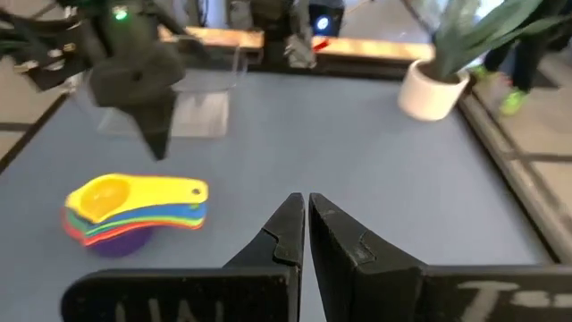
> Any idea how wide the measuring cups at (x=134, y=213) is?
roughly 8.4 centimeters
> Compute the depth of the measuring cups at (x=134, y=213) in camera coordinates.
29.2 centimeters or so.
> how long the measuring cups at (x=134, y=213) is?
I'd put the measuring cups at (x=134, y=213) at 14.0 centimeters.
